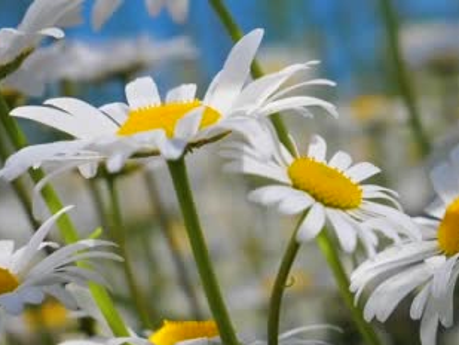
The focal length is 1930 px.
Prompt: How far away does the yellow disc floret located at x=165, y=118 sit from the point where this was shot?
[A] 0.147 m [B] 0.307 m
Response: B

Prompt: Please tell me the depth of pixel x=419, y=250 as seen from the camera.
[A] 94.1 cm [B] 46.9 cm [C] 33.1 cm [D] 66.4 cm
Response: C

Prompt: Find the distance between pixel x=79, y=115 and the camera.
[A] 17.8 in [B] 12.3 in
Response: B

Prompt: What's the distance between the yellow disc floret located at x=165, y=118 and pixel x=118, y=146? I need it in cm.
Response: 1.4 cm

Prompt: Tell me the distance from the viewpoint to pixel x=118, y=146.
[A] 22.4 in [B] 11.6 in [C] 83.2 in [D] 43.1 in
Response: B

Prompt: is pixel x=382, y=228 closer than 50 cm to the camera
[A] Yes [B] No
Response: A

